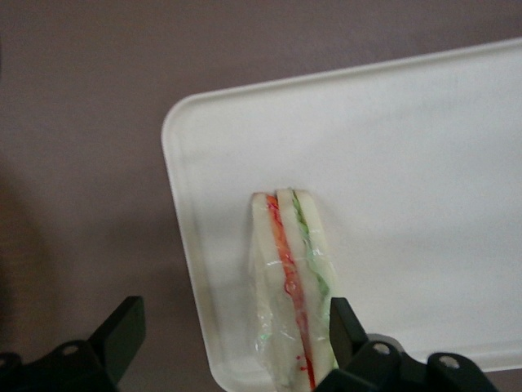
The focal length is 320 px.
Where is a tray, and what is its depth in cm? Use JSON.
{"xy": [407, 205], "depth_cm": 25.8}
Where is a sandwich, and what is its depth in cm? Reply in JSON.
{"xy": [289, 278], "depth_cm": 22.0}
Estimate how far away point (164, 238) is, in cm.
27.4
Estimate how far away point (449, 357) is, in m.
0.096
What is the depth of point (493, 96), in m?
0.242
